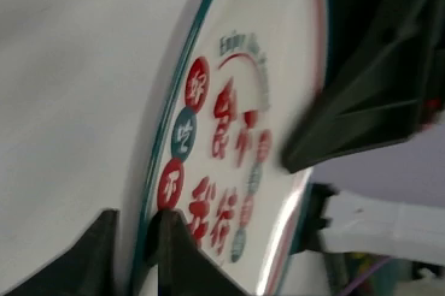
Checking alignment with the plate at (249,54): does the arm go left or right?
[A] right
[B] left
A
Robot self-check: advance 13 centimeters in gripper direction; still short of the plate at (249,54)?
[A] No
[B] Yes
A
